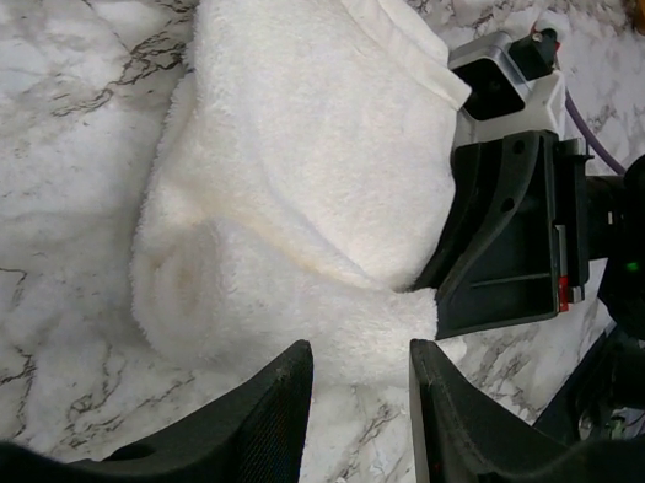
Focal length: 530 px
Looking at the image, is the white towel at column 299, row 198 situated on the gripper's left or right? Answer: left
